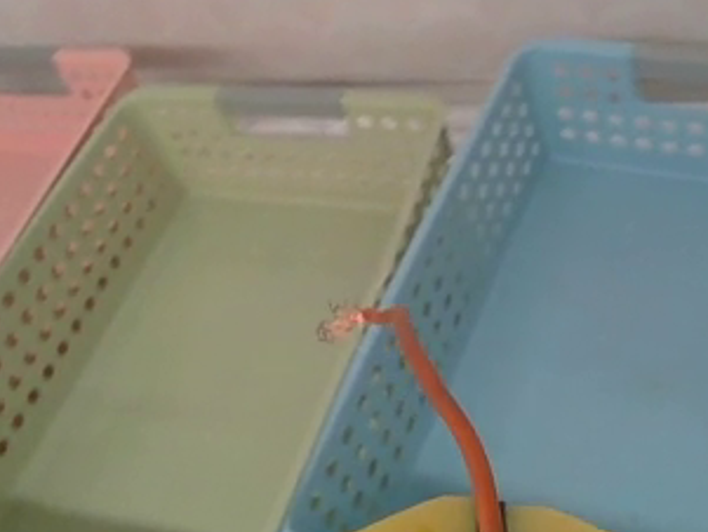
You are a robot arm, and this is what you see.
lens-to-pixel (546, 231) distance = 507 millimetres.
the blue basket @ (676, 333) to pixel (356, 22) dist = 302 millimetres.
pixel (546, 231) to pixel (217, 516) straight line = 223 millimetres.
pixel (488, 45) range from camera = 597 millimetres.
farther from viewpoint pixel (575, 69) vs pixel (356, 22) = Pixel (356, 22).
